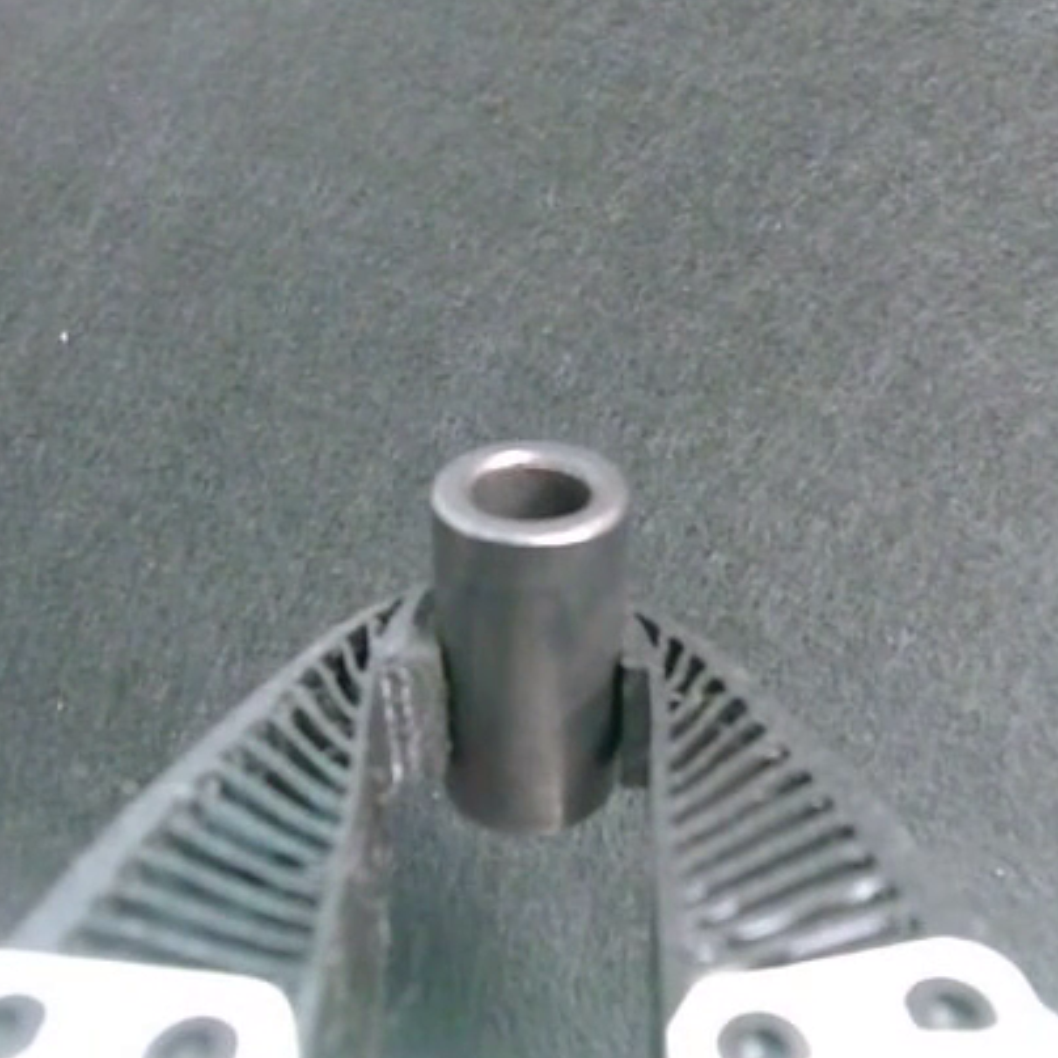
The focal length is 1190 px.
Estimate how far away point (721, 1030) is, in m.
0.07
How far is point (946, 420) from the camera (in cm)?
19.8
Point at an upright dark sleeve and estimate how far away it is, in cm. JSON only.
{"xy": [530, 590], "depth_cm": 11.2}
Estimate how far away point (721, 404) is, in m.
0.20
